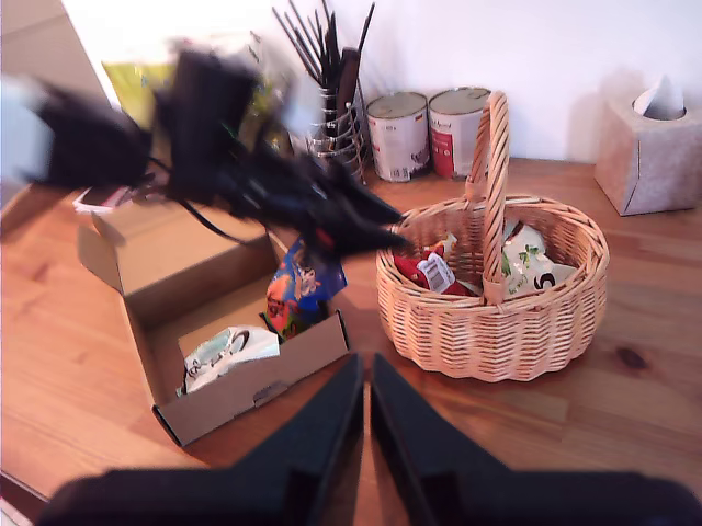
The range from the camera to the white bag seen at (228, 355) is 47.9 centimeters.
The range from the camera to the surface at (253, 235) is 66.5 centimeters.
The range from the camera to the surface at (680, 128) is 59.4 centimeters.
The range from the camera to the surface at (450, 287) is 50.2 centimeters.
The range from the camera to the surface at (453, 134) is 74.9 centimeters.
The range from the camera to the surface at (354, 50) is 76.4 centimeters.
